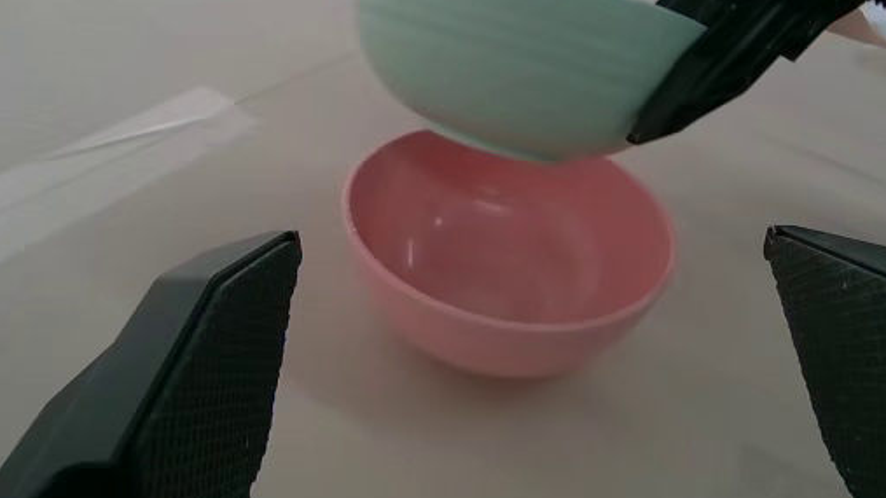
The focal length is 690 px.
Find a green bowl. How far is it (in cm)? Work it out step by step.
Position in the image: (525, 62)
Edges: (358, 14), (645, 98)
Size in pixels = √((645 - 358)² + (98 - 14)²) = 299 px
True size ≈ 9.3 cm
Depth = focal length × true size / size in pixels = 690 × 9.3 / 299 = 21.5 cm
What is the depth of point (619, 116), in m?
0.214
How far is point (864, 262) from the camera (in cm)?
7.9
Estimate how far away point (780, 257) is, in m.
0.101
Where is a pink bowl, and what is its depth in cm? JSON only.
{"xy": [509, 268], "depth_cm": 32.0}
